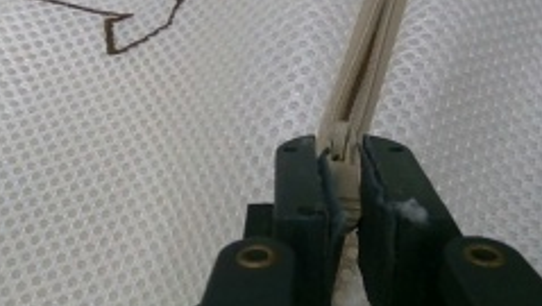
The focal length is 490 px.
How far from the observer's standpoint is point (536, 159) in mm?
148

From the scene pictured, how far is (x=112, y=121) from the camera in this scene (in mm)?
164

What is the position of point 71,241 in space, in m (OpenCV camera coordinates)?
(-0.058, 0.026, 0.148)

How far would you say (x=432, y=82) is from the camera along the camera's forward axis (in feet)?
0.497

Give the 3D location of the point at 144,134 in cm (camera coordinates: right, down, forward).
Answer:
(-4.1, -0.6, 16.2)

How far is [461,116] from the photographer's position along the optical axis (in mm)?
150

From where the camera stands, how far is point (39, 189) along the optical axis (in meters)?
0.154

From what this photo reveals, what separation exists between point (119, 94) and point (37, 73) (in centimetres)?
2.9

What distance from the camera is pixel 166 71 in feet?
0.566

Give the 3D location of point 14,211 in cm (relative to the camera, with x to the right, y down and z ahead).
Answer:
(-7.6, 1.7, 15.1)

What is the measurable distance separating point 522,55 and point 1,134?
0.567ft

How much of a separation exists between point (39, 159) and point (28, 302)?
43 millimetres

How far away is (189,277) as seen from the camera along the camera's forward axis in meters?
0.131

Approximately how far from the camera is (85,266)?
0.476ft

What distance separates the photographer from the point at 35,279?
0.143 metres

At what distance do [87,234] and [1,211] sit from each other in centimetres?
2.7

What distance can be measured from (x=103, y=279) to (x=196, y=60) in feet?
0.255
